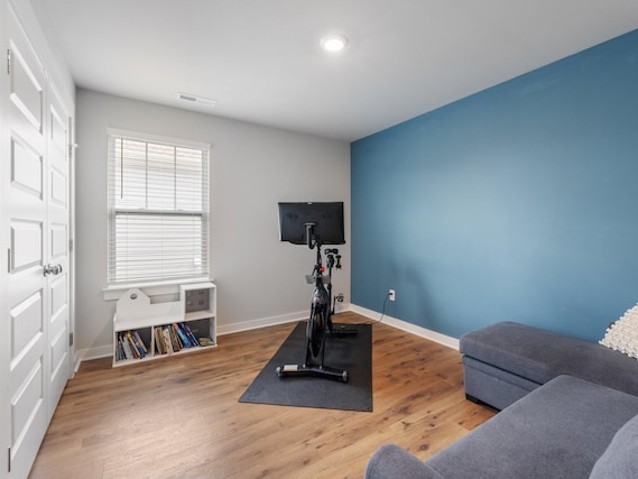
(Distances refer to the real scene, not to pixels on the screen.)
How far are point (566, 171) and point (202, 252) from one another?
3541mm

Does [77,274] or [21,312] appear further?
[77,274]

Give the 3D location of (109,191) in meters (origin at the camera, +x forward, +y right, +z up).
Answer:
(3.05, -2.04, 0.47)

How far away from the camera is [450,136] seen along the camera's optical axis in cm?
312

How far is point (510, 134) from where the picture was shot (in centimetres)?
261

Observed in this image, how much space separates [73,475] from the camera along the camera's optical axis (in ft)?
5.15

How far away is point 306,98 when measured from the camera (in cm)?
303

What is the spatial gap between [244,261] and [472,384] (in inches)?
106

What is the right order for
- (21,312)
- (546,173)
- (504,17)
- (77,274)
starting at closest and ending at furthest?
(21,312) → (504,17) → (546,173) → (77,274)

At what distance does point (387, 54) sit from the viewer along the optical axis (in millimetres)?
2256

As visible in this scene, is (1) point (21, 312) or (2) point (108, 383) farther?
(2) point (108, 383)

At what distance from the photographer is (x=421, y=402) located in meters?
2.12

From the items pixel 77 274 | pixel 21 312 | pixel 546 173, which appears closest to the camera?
pixel 21 312

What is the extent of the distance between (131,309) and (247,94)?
239 centimetres

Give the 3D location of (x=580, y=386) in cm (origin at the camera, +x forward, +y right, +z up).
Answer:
(146, 132, -74)

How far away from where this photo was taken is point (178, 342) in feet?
10.2

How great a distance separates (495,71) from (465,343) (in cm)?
223

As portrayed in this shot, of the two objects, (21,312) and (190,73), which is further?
(190,73)

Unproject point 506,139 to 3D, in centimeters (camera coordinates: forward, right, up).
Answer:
(264, 169, 90)

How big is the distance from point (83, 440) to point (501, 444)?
2.20 m

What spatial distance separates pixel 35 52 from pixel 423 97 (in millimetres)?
2886

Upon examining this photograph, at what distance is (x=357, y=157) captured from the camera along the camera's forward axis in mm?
4422

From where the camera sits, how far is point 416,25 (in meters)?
1.93
